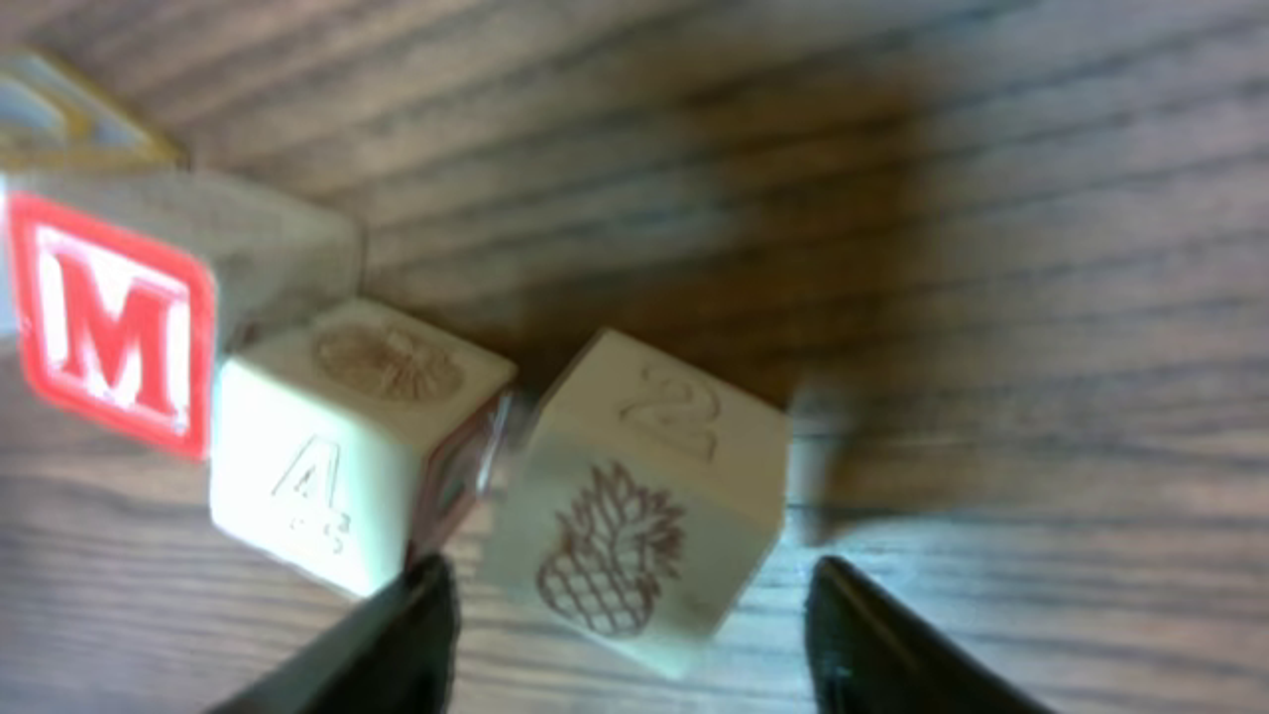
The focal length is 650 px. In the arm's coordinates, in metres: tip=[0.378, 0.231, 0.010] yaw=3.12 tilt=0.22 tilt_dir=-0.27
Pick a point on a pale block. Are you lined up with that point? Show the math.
Pale block: at (169, 260)
Where the gripper would land: (627, 590)
Error right in the image ≈ -0.054 m
Error up in the image ≈ 0.050 m
Image right, in the arm's axes = (cos(yaw), sin(yaw)) = (cos(3.12), sin(3.12)) = (-1.000, 0.022)
Image up, in the arm's axes = (-sin(yaw), cos(yaw)) = (-0.022, -1.000)
Move = error right × image right + error up × image up = -0.054 × (-1.000, 0.022) + 0.050 × (-0.022, -1.000) = (0.053, -0.051) m
Goal = tip + move = (0.378, 0.231) + (0.053, -0.051) = (0.431, 0.180) m
Distance to move = √(0.053² + (-0.051)²) = 0.074 m
Lined up (within 0.02 m)? 0.074 ≥ 0.02, so no
